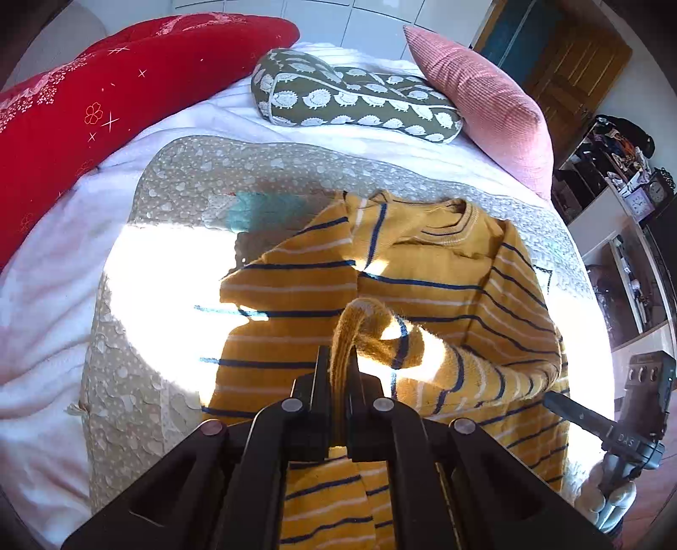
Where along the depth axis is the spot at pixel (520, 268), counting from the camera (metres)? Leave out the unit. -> 0.293
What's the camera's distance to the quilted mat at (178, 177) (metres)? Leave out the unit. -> 0.263
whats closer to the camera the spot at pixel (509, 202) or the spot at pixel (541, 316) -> spot at pixel (541, 316)
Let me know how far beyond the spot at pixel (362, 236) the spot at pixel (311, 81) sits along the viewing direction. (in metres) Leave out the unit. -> 0.081
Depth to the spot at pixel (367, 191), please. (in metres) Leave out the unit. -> 0.318
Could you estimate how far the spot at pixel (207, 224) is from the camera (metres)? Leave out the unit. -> 0.254
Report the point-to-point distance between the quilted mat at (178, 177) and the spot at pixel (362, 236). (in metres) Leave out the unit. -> 0.243
